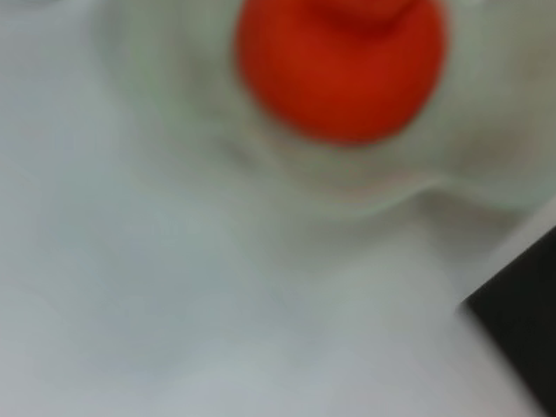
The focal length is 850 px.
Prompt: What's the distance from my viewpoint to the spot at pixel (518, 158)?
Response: 33.7 cm.

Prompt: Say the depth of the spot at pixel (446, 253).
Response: 34.9 cm.

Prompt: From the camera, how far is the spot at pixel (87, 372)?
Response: 31.3 cm.

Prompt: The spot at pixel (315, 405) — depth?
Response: 31.9 cm.

